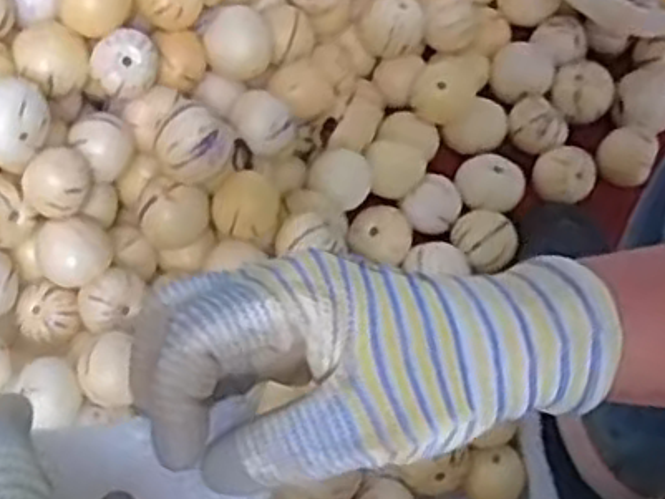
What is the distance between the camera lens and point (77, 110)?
72.4cm

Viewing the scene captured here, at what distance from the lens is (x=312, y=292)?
11.94 inches

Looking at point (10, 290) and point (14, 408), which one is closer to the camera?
point (14, 408)

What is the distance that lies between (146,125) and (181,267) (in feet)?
0.373

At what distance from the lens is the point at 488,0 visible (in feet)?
3.094

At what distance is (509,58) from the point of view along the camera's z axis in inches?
35.45

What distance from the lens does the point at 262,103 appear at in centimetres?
74.1

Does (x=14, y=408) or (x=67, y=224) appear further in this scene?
(x=67, y=224)

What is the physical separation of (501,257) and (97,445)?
0.559 m

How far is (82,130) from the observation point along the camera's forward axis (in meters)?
0.673

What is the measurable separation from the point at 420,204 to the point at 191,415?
0.553 meters

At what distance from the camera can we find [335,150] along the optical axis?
799mm

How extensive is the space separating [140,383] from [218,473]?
0.131ft

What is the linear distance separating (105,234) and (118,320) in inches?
2.72

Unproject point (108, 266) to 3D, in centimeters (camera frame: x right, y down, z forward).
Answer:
(-16.5, 1.2, 68.3)

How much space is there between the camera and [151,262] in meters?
0.718

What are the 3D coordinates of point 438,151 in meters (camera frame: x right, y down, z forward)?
(0.089, -0.086, 0.875)

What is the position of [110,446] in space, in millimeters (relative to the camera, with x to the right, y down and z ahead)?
(-74, 66, 308)

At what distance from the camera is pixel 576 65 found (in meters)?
0.910

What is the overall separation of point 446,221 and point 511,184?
65 mm
